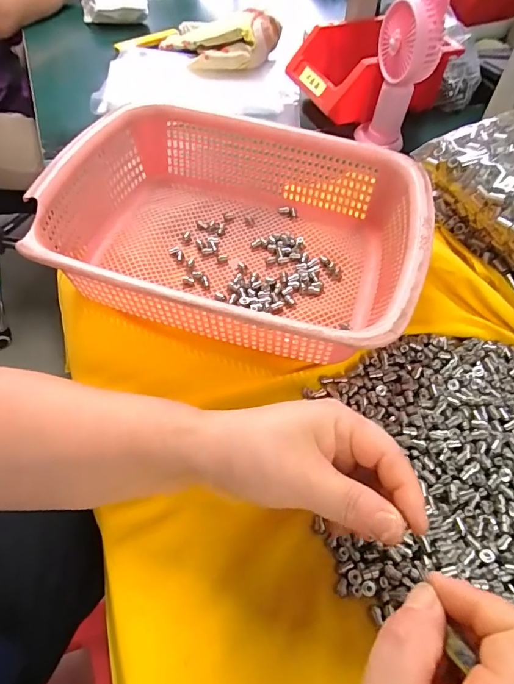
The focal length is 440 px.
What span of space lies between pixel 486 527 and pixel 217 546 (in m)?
0.169

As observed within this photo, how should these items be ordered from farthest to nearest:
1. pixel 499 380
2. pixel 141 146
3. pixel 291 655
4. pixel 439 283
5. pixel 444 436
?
1. pixel 141 146
2. pixel 439 283
3. pixel 499 380
4. pixel 444 436
5. pixel 291 655

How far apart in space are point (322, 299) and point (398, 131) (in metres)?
0.302

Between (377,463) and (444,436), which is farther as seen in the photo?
(444,436)

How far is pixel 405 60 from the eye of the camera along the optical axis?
463mm

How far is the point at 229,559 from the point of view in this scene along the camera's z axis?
26.4cm

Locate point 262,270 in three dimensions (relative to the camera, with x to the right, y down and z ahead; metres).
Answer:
(0.005, -0.064, 0.394)

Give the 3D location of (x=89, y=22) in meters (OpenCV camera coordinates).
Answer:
(-0.281, -0.536, 0.736)

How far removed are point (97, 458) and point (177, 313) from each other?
4.82 inches

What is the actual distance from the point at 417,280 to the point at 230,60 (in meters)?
0.464

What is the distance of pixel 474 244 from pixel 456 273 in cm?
4.9

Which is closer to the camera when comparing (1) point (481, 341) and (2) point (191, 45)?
(1) point (481, 341)

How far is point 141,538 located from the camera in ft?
0.875

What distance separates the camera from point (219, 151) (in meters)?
0.426

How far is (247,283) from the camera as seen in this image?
0.385 metres

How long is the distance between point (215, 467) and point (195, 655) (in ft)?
0.347

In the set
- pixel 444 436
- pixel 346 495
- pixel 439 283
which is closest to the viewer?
pixel 346 495

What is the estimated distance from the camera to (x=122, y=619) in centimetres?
24.6

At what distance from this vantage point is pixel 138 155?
0.428 metres

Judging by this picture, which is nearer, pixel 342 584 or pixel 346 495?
pixel 346 495

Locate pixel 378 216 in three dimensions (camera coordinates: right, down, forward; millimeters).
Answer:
(114, -118, 411)

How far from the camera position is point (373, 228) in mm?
413

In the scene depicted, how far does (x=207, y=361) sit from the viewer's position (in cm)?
35.1
